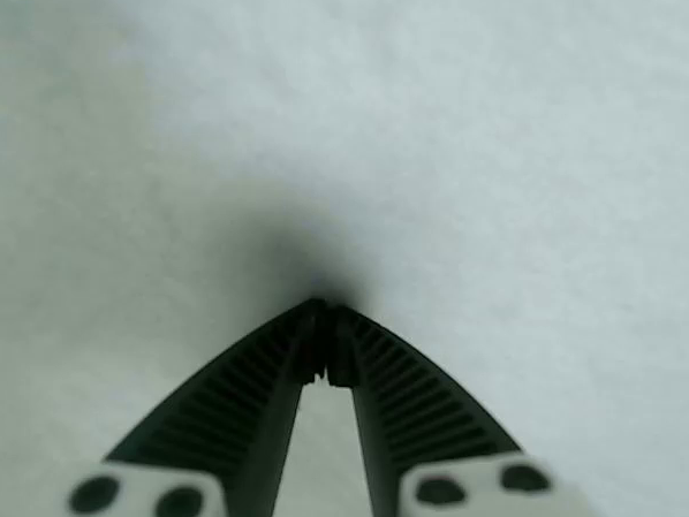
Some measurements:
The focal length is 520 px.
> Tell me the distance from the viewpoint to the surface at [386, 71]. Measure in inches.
approx. 4.4 in
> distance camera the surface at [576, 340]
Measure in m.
approx. 0.150 m
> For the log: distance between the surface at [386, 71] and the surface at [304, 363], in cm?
approx. 6.7 cm
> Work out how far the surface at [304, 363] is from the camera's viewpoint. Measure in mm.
approx. 119 mm
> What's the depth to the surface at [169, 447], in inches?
approx. 3.3 in
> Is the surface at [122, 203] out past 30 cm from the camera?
no
